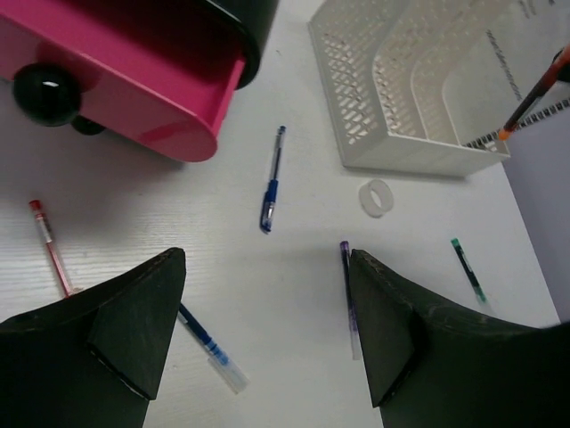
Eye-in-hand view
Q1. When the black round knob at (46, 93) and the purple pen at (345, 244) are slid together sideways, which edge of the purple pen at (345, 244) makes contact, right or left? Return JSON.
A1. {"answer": "left"}

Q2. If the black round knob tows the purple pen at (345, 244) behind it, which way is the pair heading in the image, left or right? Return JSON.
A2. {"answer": "left"}

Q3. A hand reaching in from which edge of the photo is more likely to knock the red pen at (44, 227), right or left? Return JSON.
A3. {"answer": "left"}

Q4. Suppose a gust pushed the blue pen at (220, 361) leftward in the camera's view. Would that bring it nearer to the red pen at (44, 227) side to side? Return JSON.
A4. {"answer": "yes"}

